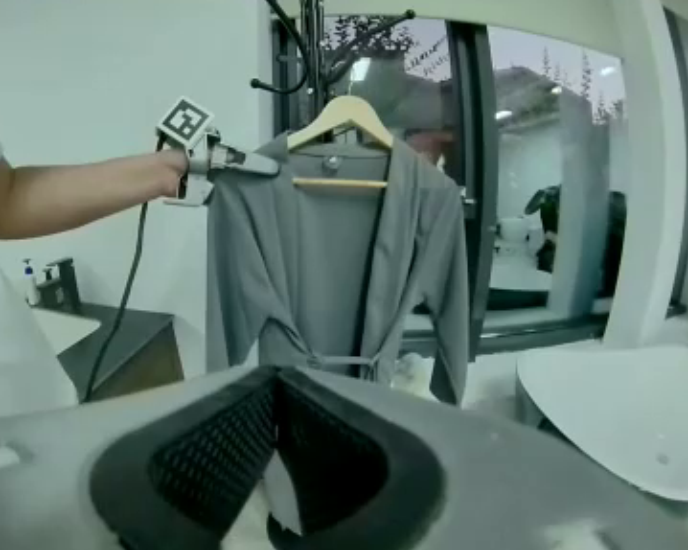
measured distance the spot at pixel (112, 292) to the robe at (326, 255): 709mm
the robe at (326, 255) depth: 523mm
the spot at pixel (340, 150) depth (from camera): 463mm
camera proximity the spot at pixel (267, 6) vs the spot at pixel (366, 77): The spot at pixel (267, 6)
closer: the spot at pixel (114, 227) or the spot at pixel (282, 297): The spot at pixel (282, 297)
point-to-point distance the spot at pixel (114, 227)–the spot at pixel (340, 150): 698mm
camera-to-spot at pixel (121, 50) distance: 512mm
sensor-to-spot at pixel (112, 292) distance: 720mm
